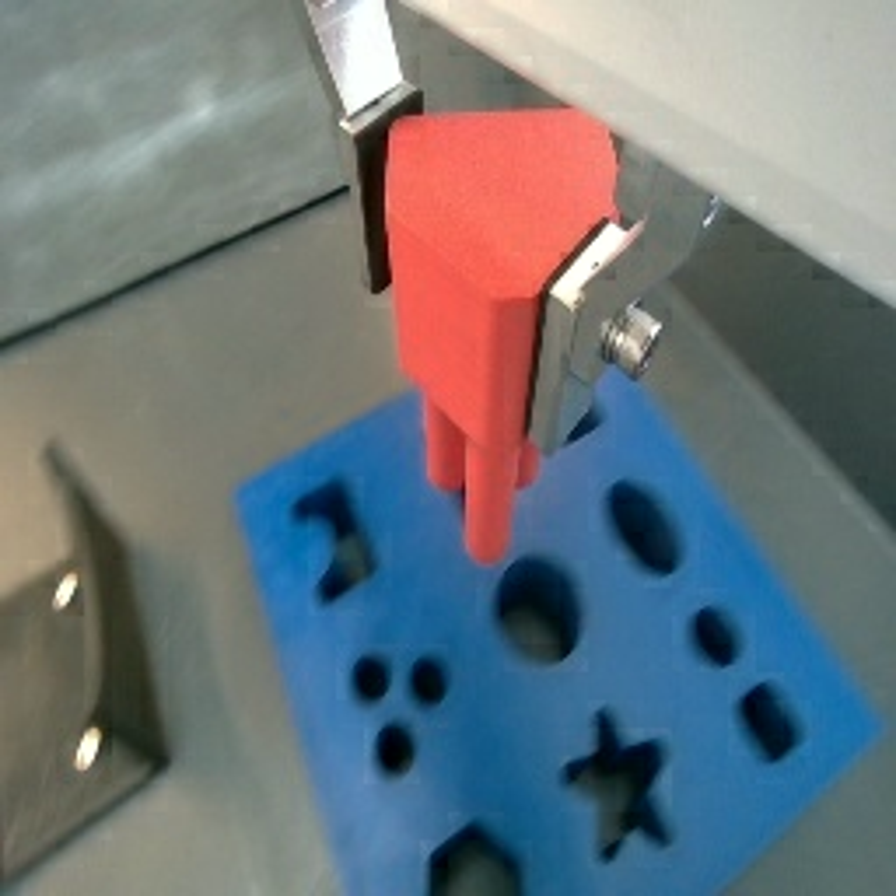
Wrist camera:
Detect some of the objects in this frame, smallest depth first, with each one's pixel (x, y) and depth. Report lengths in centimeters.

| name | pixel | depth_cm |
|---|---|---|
| blue shape sorting board | [635, 698] | 24.2 |
| black metal bracket | [78, 715] | 28.5 |

